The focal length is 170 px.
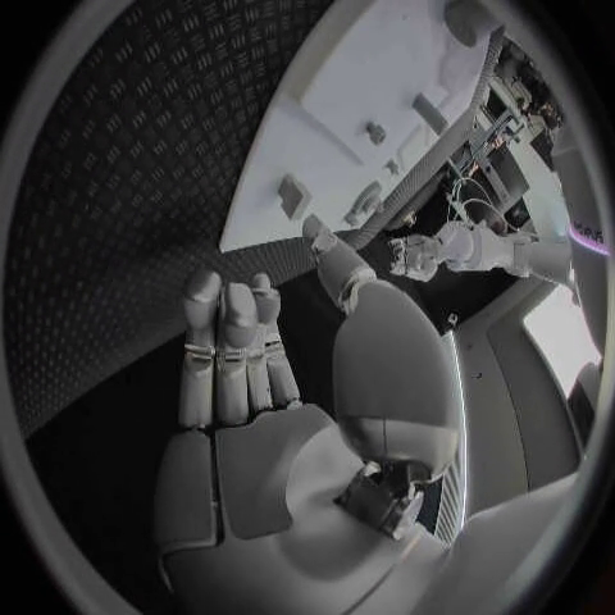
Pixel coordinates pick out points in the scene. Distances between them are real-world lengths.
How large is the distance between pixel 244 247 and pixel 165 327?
0.378ft

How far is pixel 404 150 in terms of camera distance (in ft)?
0.62

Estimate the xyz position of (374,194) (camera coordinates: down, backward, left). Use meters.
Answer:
(-0.149, -0.248, -0.120)

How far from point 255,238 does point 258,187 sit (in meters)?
0.06

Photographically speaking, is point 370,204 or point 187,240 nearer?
point 187,240

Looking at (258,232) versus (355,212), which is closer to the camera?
(258,232)

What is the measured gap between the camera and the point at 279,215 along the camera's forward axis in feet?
0.54

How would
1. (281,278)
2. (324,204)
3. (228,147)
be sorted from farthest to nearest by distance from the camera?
1. (281,278)
2. (324,204)
3. (228,147)

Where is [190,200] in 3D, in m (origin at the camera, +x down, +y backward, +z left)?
(-0.054, -0.087, 0.070)

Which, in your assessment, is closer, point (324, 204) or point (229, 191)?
point (229, 191)

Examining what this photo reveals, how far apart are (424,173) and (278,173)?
1.958 feet

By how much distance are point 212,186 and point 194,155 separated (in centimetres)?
2.4

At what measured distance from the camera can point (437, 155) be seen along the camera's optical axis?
339 mm

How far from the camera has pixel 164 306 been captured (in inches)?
5.36

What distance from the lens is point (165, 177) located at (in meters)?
0.06

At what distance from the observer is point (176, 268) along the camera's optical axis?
0.12 m

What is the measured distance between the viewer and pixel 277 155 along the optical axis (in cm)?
10.2

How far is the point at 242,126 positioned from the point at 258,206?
6.0 cm

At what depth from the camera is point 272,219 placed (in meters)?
0.16

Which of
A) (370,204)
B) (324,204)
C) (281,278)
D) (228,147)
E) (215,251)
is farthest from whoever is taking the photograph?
(281,278)

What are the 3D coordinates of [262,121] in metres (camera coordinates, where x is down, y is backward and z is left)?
(-0.087, -0.077, 0.024)

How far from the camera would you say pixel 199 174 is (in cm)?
7.9

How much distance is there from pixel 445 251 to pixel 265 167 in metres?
0.48
